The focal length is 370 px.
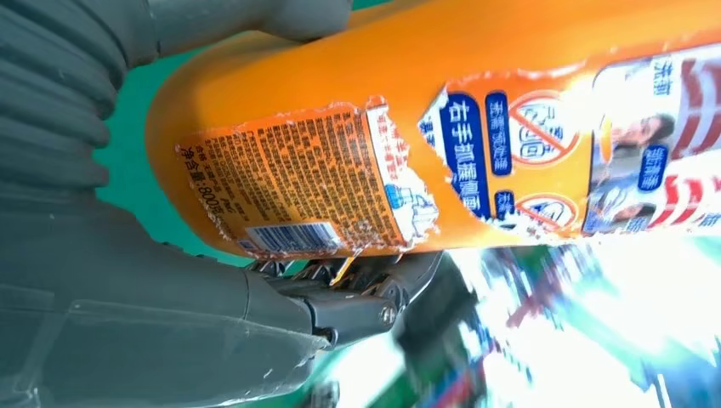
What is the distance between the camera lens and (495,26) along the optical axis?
3.53 inches

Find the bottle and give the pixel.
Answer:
(443, 127)

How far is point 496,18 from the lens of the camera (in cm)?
9.0

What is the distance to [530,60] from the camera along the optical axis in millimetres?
88

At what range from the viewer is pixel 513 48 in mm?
89

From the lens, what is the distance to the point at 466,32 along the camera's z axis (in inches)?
3.53
